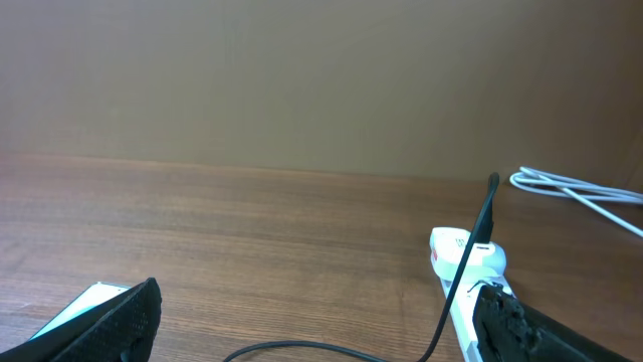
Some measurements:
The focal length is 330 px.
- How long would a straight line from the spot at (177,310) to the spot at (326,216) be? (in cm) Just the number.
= 24.0
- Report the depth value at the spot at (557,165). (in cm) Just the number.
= 60.3
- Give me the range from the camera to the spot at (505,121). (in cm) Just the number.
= 57.5
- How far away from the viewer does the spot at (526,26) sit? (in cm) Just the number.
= 50.8
